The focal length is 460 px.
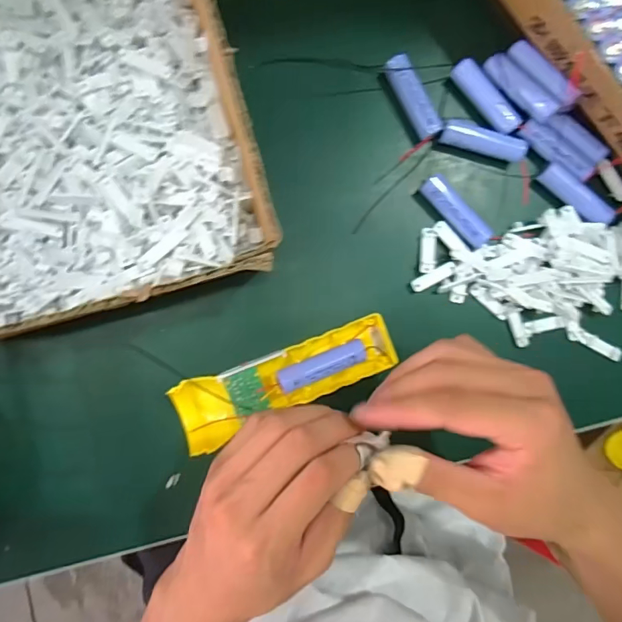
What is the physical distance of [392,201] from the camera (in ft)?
1.216

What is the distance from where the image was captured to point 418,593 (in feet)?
1.294

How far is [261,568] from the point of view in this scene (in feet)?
0.698

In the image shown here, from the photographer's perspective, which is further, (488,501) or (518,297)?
(518,297)

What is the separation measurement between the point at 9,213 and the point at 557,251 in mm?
394

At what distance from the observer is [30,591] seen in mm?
992

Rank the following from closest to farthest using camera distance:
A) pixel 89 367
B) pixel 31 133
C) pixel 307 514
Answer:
1. pixel 307 514
2. pixel 31 133
3. pixel 89 367

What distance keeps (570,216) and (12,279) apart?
0.409m

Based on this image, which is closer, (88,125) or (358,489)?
(358,489)

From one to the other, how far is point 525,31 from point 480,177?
11.3cm

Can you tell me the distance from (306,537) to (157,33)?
341 millimetres

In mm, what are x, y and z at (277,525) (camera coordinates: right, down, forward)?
(-15, 99, 214)

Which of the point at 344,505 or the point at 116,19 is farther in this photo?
the point at 116,19

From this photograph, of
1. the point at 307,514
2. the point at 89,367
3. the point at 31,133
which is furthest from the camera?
the point at 89,367

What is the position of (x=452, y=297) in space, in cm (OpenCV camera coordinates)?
(11.3, -1.0, 37.1)

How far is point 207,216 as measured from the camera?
12.42 inches

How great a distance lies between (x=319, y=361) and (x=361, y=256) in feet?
0.310

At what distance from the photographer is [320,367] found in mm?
329

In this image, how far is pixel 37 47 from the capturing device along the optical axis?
1.042 ft

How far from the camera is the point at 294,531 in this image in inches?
8.53

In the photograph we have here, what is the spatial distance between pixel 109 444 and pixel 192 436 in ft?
0.215

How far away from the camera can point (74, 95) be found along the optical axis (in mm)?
322

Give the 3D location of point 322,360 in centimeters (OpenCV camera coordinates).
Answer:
(0.8, 3.5, 33.1)
